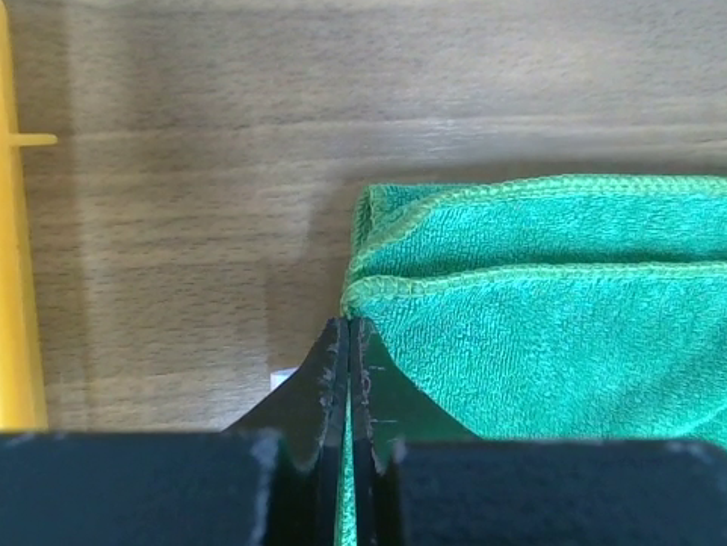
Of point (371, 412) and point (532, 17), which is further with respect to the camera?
point (532, 17)

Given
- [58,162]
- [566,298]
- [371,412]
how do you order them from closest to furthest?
[371,412] → [58,162] → [566,298]

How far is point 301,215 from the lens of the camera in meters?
0.16

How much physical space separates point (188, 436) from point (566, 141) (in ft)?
0.53

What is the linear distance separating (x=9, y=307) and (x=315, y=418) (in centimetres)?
5.7

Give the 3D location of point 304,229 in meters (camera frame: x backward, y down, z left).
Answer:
(-0.164, -0.013, 0.017)

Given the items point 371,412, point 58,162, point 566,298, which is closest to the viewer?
point 371,412

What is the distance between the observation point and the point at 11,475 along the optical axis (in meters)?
0.03

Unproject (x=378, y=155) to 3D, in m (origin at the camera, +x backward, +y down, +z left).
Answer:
(-0.164, -0.033, -0.004)

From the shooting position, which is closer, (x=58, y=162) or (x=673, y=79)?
(x=58, y=162)

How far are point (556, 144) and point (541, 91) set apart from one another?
1.6cm

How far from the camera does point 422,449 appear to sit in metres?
0.03

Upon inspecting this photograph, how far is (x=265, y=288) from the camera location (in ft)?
0.54

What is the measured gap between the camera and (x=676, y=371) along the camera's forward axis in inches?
7.20

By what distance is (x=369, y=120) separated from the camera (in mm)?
161

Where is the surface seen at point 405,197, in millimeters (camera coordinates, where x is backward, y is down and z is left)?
(-164, -21, -12)

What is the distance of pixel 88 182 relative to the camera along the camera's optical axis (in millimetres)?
150

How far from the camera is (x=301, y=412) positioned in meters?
0.09

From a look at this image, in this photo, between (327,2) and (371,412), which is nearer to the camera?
(371,412)

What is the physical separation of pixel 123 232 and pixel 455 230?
0.09 m

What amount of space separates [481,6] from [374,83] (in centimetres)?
3.7

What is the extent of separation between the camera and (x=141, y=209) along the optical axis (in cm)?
15.5

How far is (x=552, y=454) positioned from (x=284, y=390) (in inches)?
2.67
